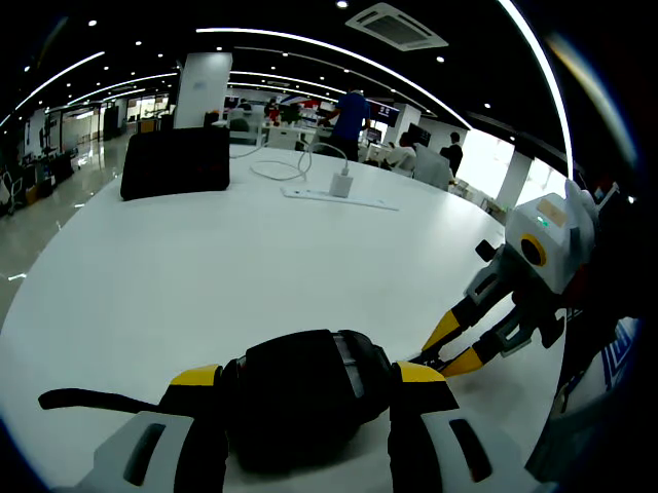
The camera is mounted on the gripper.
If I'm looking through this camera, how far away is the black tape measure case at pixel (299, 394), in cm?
6.1 cm.

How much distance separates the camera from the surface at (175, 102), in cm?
344.5 cm.

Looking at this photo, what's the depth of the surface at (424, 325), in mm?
218 mm.

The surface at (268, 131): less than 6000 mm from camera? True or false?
True.

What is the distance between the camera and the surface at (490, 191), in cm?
383.6 cm.

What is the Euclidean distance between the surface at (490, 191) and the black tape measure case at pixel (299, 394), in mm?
5930 mm.

